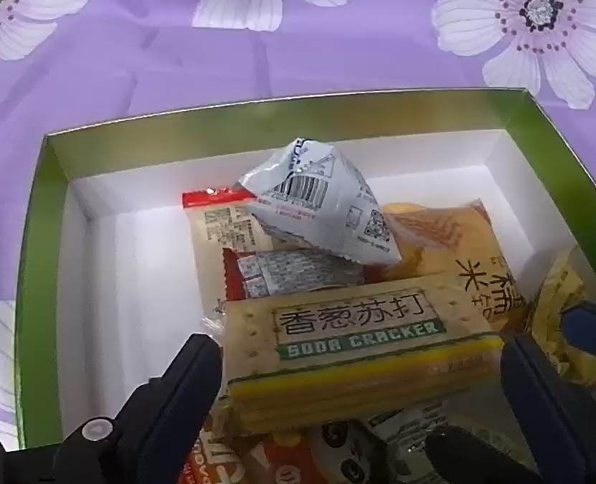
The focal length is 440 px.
Find the distance between the purple flowered bench at <368, 33> and the camera. [centimeters] I'd estimate 37.8 cm.
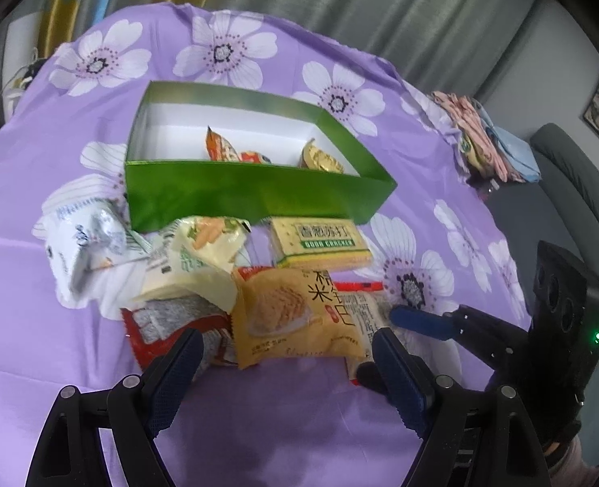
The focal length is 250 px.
Find the distance between the orange packet at <220, 148> and the camera. [centimeters] I'd estimate 21.6 cm.
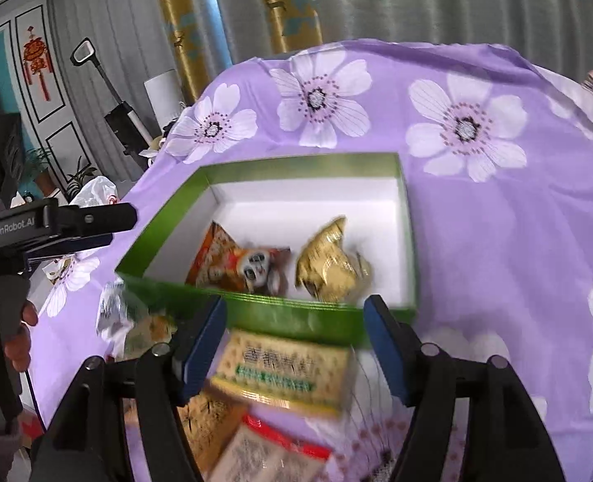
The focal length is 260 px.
Find the distance between the point at <168, 277> and the camera. [centimeters] I'd estimate 28.2 cm.
